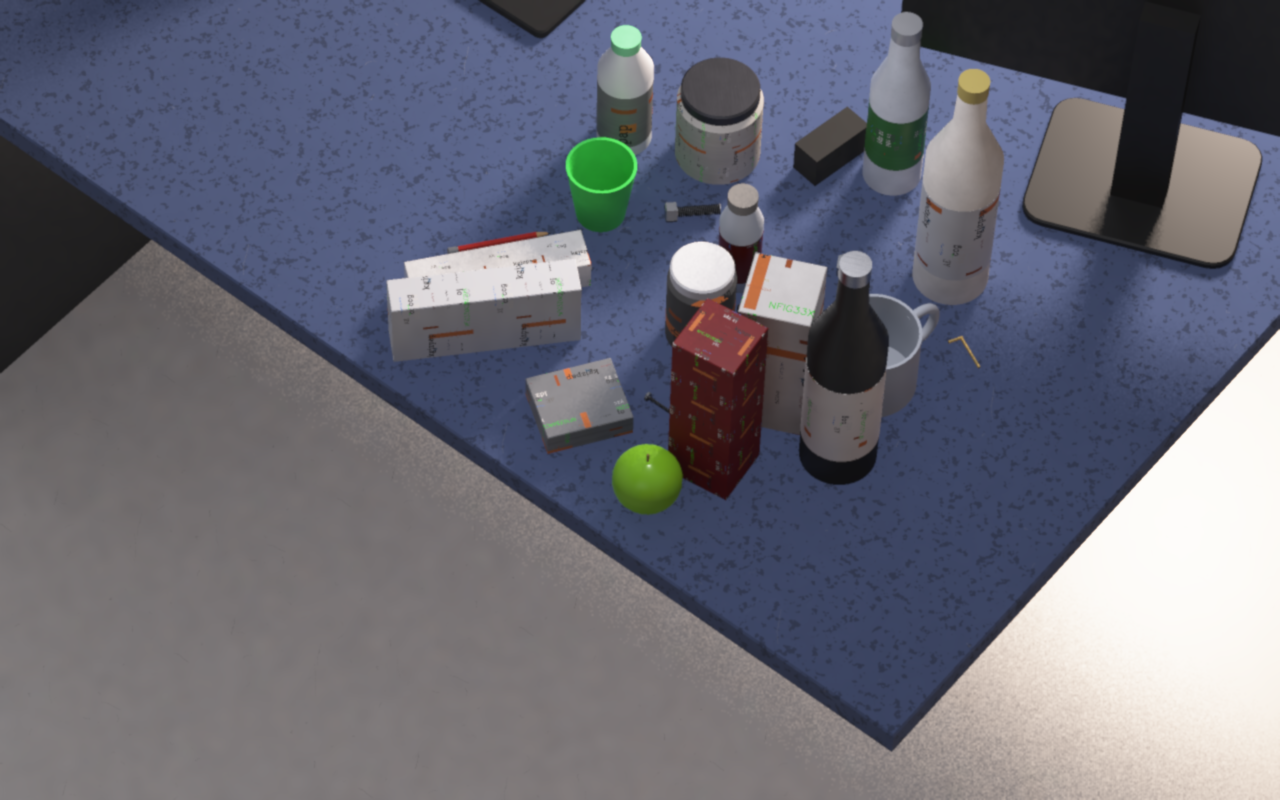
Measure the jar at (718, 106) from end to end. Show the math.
Actual size: about 12.9 cm
Endpoints: (714, 184), (722, 57)
Apparent size = sqrt((722 - 714)^2 + (184 - 57)^2) = 127 px
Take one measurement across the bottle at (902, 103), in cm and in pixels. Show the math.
Actual size: about 5.8 cm
Endpoints: (869, 100), (928, 106)
Apparent size = sqrt((928 - 869)^2 + (106 - 100)^2) = 59 px
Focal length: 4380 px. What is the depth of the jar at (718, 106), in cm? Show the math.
Distance = focal length * actual size / apparent size = 4380 * 12.9 / 127 = 444.9 cm
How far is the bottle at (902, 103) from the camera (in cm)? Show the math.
Distance = focal length * actual size / apparent size = 4380 * 5.8 / 59 = 430.6 cm
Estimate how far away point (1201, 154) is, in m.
4.460
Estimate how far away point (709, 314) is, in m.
4.083
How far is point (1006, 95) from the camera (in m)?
4.513
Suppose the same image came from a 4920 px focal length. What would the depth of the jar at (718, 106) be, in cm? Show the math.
Distance = focal length * actual size / apparent size = 4920 * 12.9 / 127 = 499.7 cm
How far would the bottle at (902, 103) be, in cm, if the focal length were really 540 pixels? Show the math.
Distance = focal length * actual size / apparent size = 540 * 5.8 / 59 = 53.1 cm
